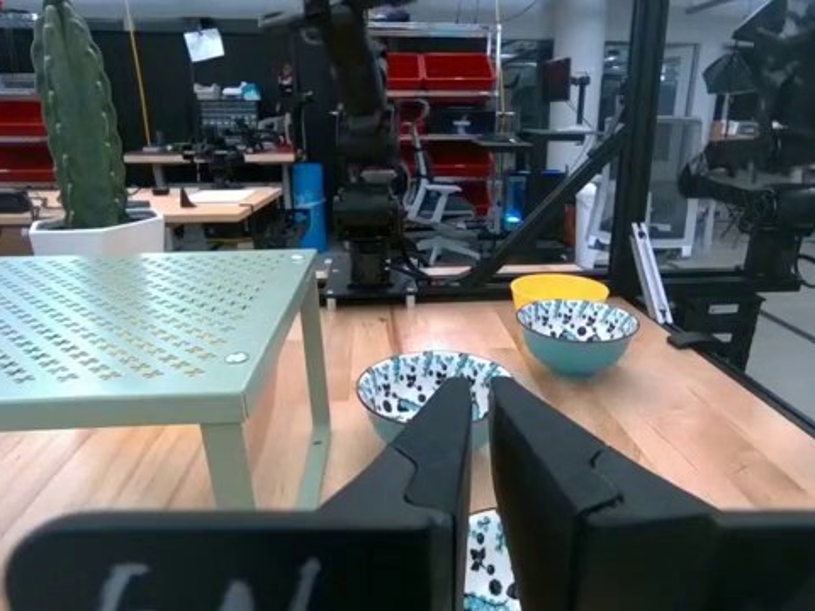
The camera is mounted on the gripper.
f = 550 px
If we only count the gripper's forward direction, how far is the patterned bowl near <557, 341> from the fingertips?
364 millimeters.
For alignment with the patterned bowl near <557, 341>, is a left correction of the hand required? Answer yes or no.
No.
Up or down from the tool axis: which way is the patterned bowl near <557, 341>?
Down.
